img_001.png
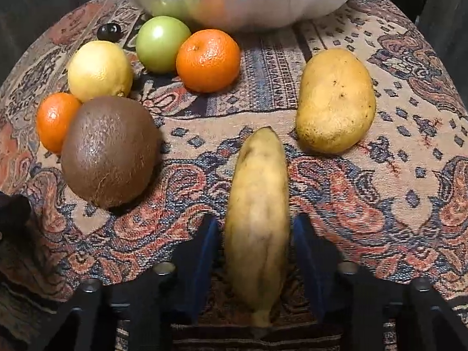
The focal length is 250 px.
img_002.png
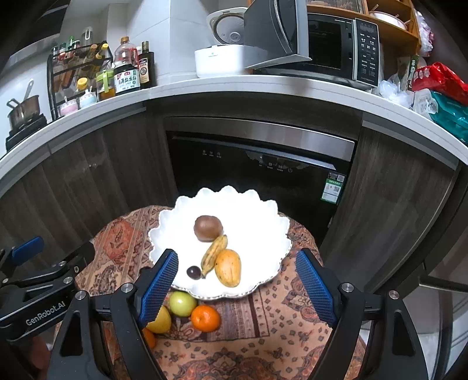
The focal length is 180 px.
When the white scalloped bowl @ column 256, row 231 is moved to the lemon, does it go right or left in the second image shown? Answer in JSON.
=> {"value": "left"}
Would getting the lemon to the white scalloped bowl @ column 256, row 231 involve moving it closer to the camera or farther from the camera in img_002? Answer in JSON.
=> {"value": "farther"}
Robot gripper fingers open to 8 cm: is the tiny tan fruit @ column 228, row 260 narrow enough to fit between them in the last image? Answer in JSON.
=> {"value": true}
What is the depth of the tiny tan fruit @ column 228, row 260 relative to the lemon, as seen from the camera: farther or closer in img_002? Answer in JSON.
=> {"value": "farther"}
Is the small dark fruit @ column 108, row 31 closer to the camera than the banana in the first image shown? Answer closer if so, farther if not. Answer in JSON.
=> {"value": "farther"}
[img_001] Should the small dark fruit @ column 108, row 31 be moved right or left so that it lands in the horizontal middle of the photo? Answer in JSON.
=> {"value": "right"}
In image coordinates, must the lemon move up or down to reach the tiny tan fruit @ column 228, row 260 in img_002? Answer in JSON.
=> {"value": "up"}
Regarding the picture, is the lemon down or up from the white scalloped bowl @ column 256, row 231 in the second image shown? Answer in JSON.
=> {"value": "down"}
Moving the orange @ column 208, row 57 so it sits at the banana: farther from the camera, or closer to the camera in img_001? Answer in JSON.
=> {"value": "closer"}
